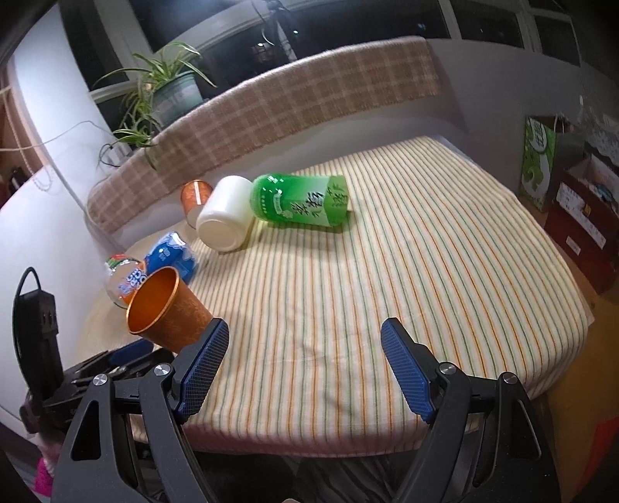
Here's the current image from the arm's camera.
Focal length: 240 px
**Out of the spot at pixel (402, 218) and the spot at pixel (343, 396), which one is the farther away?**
The spot at pixel (402, 218)

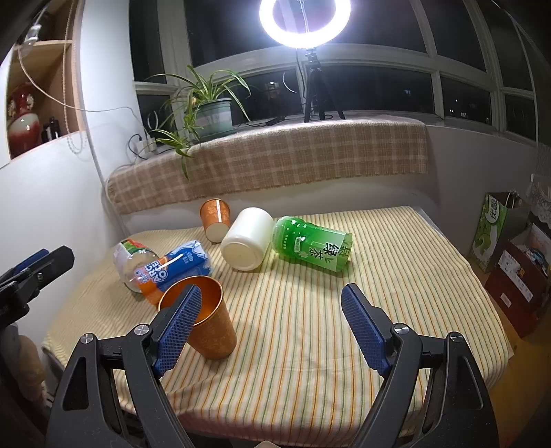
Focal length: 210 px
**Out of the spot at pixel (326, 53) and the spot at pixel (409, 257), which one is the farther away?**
The spot at pixel (326, 53)

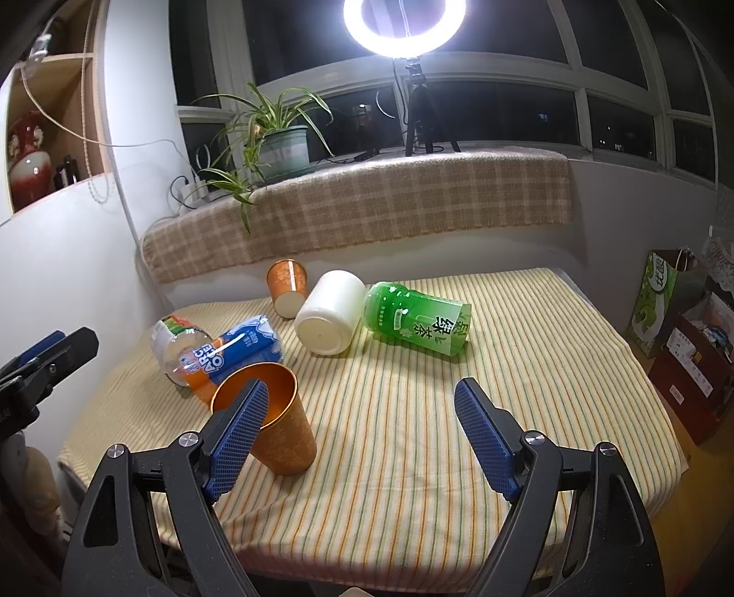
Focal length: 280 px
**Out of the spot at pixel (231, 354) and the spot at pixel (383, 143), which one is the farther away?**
The spot at pixel (383, 143)

